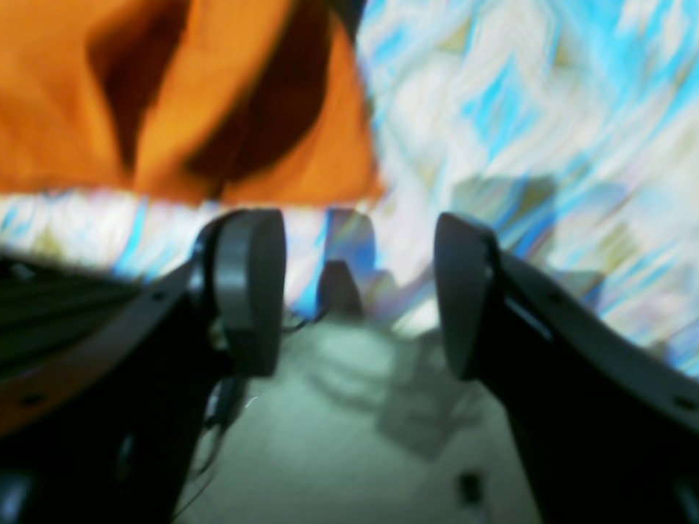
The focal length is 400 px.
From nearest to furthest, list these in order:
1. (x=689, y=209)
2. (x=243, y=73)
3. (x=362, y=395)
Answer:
1. (x=243, y=73)
2. (x=689, y=209)
3. (x=362, y=395)

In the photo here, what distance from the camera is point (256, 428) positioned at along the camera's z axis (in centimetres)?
104.8

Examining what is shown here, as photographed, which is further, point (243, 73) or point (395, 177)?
point (395, 177)

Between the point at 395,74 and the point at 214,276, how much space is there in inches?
5.22

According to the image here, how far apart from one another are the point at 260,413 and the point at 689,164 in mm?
1050

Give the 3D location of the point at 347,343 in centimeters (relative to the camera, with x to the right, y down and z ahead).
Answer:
(-0.5, 20.9, 102.8)

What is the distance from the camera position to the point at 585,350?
0.062 meters

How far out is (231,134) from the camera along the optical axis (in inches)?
6.80

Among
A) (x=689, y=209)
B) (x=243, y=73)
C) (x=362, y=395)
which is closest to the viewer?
(x=243, y=73)

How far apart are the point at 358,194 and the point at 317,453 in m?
1.031

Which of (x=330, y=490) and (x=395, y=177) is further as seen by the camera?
(x=330, y=490)

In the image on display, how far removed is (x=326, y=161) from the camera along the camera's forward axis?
17.5 centimetres

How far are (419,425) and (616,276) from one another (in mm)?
959

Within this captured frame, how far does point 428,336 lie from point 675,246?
0.114 m

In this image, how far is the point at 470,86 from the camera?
0.172m

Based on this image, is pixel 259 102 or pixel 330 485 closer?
pixel 259 102

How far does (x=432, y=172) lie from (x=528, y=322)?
113mm

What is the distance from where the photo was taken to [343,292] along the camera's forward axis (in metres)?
0.179

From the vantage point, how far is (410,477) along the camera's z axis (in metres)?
1.040

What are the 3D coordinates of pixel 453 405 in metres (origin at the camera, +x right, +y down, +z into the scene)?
(0.268, 0.369, 1.025)

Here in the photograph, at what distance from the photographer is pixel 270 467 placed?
1.059 metres

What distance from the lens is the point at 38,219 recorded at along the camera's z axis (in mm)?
184

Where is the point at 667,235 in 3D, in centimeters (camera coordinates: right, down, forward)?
(13.8, -1.2, 17.1)
